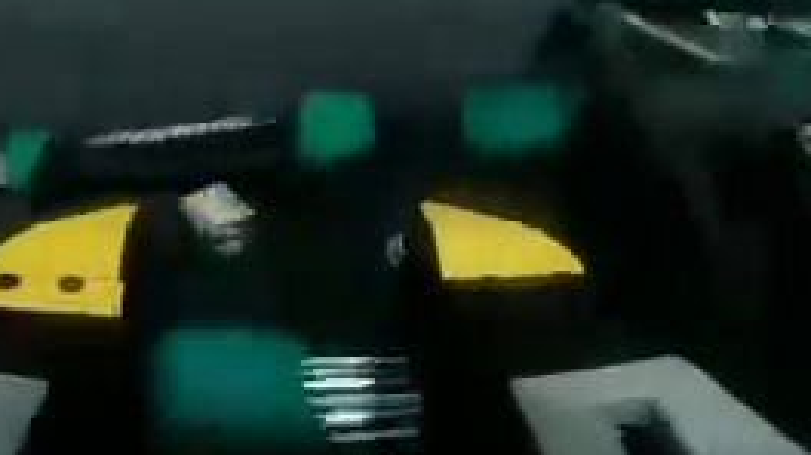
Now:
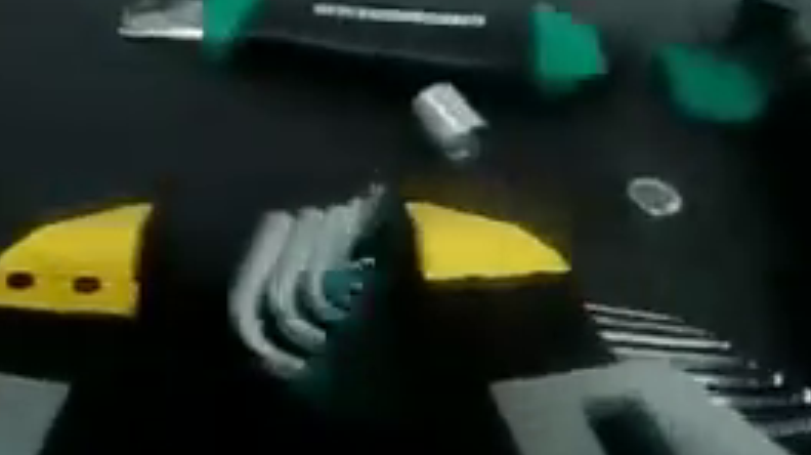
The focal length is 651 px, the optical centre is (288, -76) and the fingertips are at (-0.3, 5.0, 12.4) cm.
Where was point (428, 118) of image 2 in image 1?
[194, 217]
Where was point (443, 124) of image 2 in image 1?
[208, 220]
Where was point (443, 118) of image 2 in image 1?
[209, 215]
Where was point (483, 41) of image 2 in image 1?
[254, 137]
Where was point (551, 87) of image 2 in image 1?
[309, 169]
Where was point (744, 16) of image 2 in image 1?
[551, 37]
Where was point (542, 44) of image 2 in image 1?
[304, 130]
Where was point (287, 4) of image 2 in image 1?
[71, 143]
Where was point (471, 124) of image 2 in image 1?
[239, 215]
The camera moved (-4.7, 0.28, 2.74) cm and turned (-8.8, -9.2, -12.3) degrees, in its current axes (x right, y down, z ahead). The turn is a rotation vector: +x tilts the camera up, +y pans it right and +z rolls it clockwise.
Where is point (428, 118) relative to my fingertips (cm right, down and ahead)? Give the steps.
In image 1: (194, 217)
Lens distortion: too large to triangulate
Depth by eye ≈ 15.8 cm
Right of the camera ≈ 3.6 cm
Down from the camera ≈ 4.9 cm
Offset = (right, down, depth) − fingertips = (3.6, 4.9, 15.8) − (-0.3, 5.0, 12.4) = (3.9, -0.1, 3.4) cm
Between the fingers? no
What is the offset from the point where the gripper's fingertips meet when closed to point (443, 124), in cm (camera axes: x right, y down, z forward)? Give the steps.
In image 1: (208, 220)
Lens distortion: too large to triangulate
Depth by eye ≈ 15.4 cm
Right of the camera ≈ 3.9 cm
Down from the camera ≈ 5.0 cm
Offset = (right, down, depth) − fingertips = (3.9, 5.0, 15.4) − (-0.3, 5.0, 12.4) = (4.2, 0.0, 3.0) cm
Between the fingers? no
